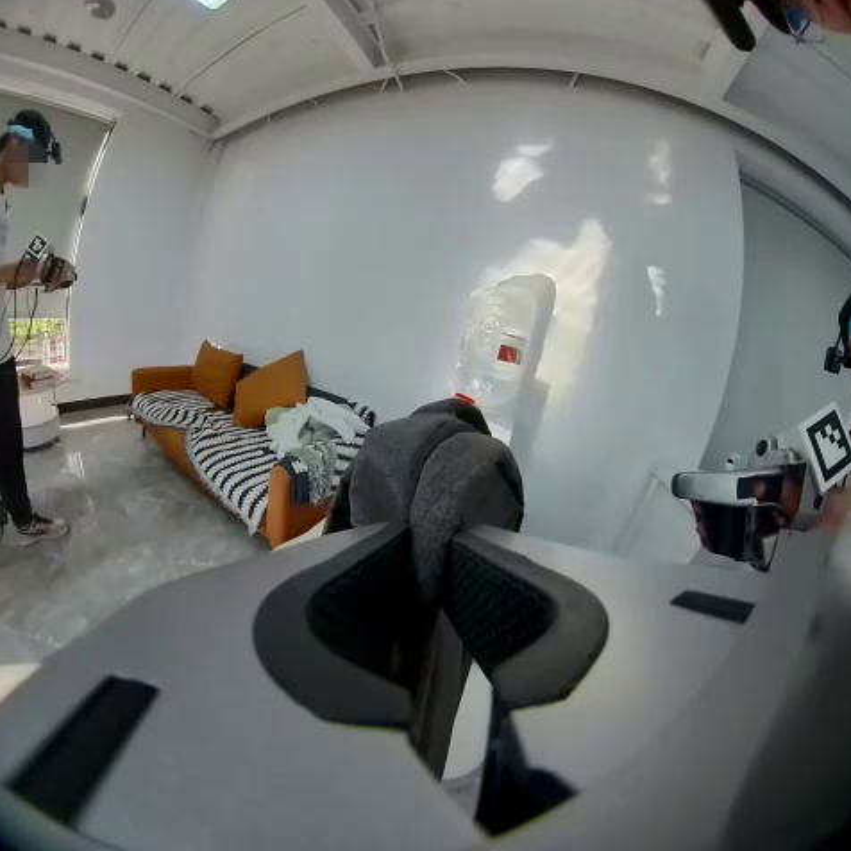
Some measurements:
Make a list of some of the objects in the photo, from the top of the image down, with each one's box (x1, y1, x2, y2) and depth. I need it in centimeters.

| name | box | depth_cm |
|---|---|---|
| plastic-wrapped white object | [452, 274, 556, 440] | 90.2 |
| orange cushion | [191, 341, 243, 408] | 156.0 |
| orange cushion | [234, 350, 308, 427] | 140.5 |
| orange sofa | [131, 365, 329, 549] | 85.8 |
| black white striped blanket | [184, 402, 375, 533] | 103.5 |

